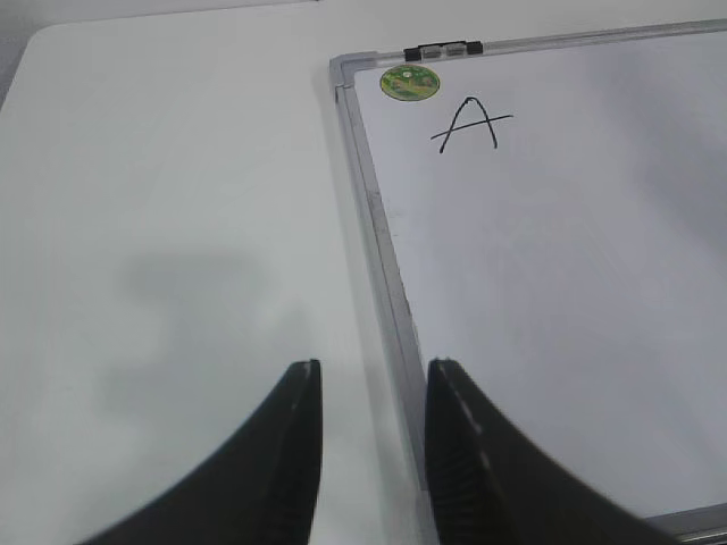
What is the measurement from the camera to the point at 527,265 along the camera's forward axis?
0.384 m

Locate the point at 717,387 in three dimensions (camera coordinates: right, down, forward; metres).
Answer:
(0.206, 0.078, 0.328)

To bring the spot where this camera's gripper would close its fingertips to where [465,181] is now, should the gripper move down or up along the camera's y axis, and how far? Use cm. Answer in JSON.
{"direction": "up", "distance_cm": 8.8}

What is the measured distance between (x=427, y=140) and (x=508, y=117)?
0.247 ft

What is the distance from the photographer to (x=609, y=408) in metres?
0.322

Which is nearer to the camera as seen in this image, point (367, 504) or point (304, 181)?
point (367, 504)

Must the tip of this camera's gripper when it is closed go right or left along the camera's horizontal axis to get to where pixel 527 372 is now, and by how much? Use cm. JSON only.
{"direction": "right", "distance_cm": 9.6}

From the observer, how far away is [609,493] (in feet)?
0.966

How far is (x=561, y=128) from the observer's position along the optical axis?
469 mm

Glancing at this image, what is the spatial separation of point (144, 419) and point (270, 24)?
16.65 inches

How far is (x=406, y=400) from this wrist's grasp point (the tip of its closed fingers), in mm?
215

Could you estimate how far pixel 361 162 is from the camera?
1.478 ft

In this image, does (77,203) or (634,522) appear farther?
(77,203)

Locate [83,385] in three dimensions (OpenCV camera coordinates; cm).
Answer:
(-16.8, 7.9, 33.9)

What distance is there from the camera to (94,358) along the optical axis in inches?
13.76

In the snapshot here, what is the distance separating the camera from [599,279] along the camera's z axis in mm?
375

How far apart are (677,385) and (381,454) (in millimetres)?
178

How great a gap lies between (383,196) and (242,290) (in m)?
0.128

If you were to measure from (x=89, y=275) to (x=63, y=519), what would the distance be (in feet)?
0.524

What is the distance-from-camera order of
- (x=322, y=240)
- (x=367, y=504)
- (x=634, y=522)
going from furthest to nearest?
(x=322, y=240)
(x=367, y=504)
(x=634, y=522)

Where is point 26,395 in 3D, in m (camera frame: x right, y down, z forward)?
(-0.200, 0.084, 0.335)

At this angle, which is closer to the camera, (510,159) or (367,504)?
(367,504)

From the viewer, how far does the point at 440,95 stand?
0.499 m

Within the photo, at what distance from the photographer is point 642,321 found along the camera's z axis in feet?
1.167

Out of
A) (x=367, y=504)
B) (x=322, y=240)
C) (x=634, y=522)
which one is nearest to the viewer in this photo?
(x=634, y=522)

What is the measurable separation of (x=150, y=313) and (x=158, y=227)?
0.075m

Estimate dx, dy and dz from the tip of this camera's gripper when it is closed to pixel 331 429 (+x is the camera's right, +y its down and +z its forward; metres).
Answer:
(-0.021, 0.069, 0.200)
